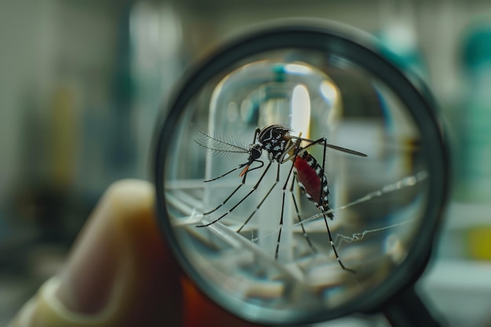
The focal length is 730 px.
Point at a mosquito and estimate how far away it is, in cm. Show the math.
Position in the image: (279, 155)
Edges: (196, 128), (354, 271)
Apparent size = √((354 − 196)² + (271 − 128)²) = 213 px
Physical size ≈ 1.0 cm
Distance from the camera = focal length × physical size / apparent size = 730 × 1.0 / 213 = 3.4 cm
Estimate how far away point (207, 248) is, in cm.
3.9
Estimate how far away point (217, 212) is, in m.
0.036
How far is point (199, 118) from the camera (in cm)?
3.8
